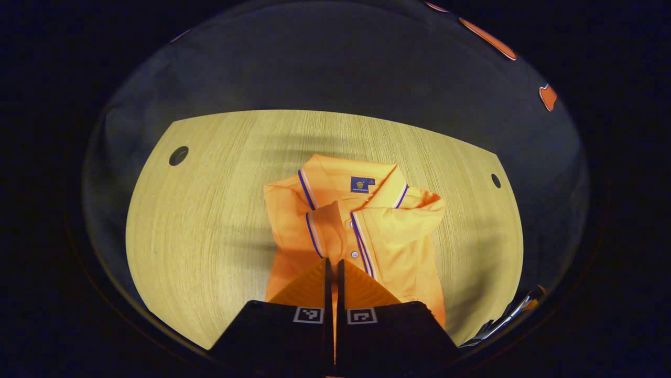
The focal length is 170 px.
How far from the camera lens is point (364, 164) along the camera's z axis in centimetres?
27.1

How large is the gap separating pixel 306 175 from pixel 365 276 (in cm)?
18.8

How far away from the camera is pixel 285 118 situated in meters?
0.32

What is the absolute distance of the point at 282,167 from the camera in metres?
0.26

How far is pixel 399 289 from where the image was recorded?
192mm

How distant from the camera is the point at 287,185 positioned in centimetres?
24.6

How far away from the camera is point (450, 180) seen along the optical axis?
0.30m

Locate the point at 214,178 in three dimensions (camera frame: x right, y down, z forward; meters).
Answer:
(-0.217, -0.030, 0.240)

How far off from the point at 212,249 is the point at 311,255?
0.505 feet

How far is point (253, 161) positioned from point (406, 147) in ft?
0.99

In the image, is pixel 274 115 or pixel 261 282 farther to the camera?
pixel 274 115

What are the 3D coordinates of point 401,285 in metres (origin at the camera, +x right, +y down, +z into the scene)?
(0.094, 0.151, 0.195)

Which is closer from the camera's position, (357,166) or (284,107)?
(357,166)

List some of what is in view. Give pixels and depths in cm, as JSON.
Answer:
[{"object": "wooden table", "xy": [209, 220], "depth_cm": 20.6}, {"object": "orange polo shirt", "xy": [398, 247], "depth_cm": 22.1}]

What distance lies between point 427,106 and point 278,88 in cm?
32.5

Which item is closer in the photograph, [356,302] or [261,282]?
[356,302]

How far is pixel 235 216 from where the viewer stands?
0.22 meters

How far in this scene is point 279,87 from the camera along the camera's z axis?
261 millimetres
